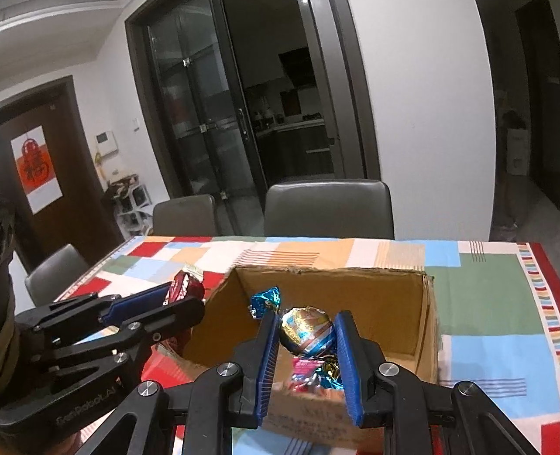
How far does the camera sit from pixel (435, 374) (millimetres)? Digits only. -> 138
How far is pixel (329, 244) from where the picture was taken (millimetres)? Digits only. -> 612
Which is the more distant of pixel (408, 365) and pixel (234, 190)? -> pixel (234, 190)
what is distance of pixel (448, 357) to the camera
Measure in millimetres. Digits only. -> 275
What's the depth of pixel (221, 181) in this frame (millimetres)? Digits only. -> 1872
